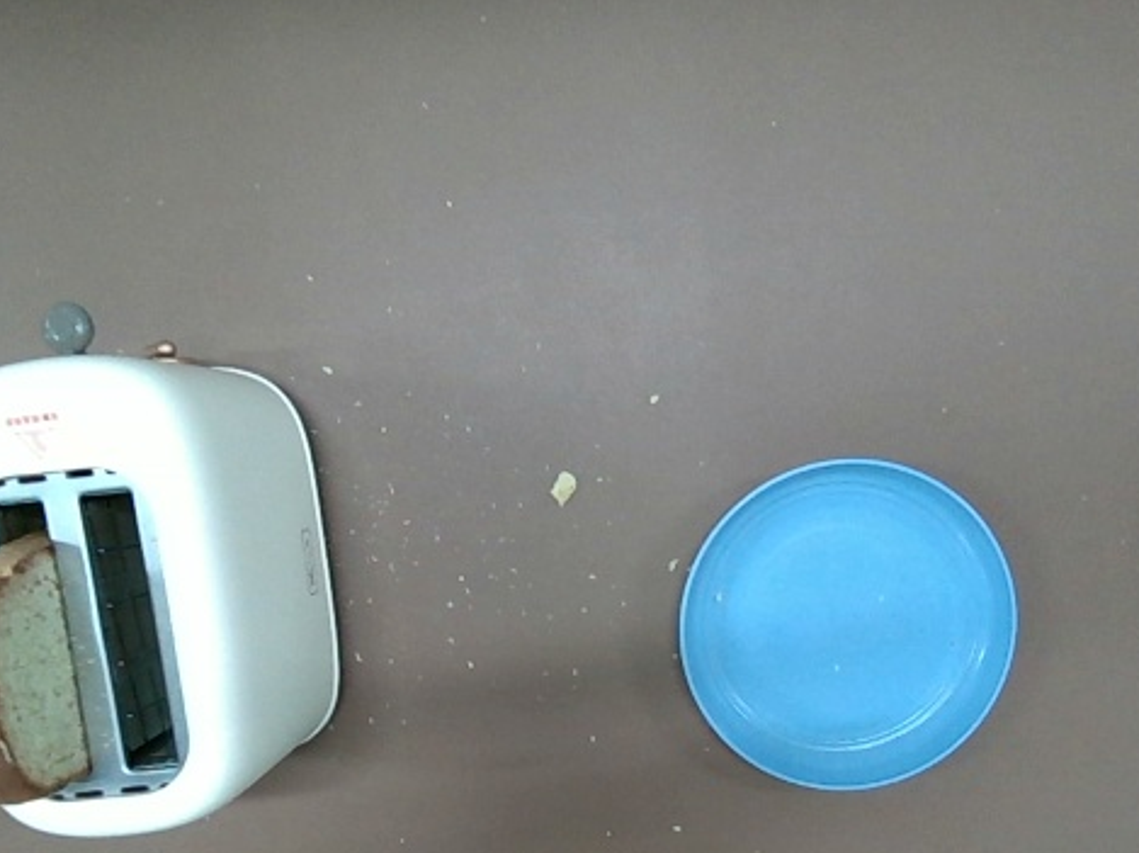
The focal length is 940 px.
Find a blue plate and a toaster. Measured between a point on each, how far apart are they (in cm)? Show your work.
Blue plate: at (848, 613), depth ≈ 57.0 cm
Toaster: at (163, 472), depth ≈ 41.2 cm
Difference across the image ≈ 34.9 cm
Depth difference = 57.0 − 41.2 = 15.8 cm
Straight-line distance = √(difference across the image² + depth difference²) = √(34.9² + 15.8²) = 38.3 cm
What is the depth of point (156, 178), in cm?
55.0
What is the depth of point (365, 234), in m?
0.552
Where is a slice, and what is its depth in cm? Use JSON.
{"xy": [6, 691], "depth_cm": 37.6}
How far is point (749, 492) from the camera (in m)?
0.567
